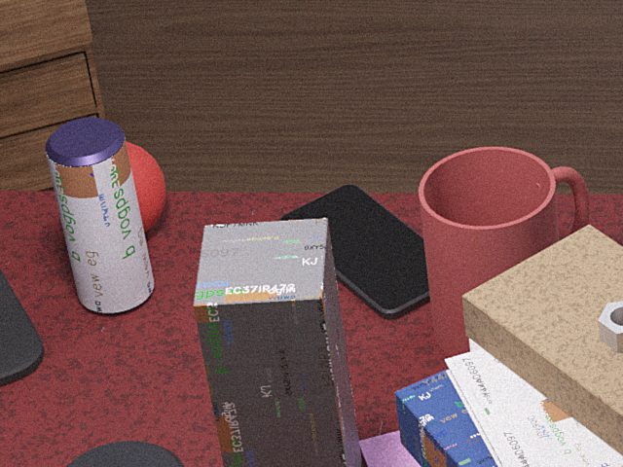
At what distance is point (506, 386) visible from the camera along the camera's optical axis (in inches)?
51.28

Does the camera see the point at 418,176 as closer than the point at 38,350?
No

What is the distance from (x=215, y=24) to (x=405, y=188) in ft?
1.574

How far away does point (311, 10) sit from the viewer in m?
3.239

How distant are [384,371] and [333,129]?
1.477 m

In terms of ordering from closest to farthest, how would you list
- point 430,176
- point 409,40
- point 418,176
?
point 430,176, point 418,176, point 409,40

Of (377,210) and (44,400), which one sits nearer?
(44,400)

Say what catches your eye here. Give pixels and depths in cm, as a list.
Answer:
- mug (484, 201): 156.0 cm

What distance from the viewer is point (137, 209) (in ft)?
5.238

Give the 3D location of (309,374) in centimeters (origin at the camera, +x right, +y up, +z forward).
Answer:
(-0.1, -8.0, 134.4)

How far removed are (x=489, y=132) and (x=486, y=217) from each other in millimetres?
1406

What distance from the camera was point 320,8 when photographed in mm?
3240

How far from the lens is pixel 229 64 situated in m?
3.155

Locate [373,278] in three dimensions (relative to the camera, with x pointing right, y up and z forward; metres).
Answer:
(0.042, -0.031, 1.613)

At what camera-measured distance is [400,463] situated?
4.830 ft

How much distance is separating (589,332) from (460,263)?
219 mm

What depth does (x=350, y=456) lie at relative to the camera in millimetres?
1417

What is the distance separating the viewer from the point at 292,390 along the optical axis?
1.352m
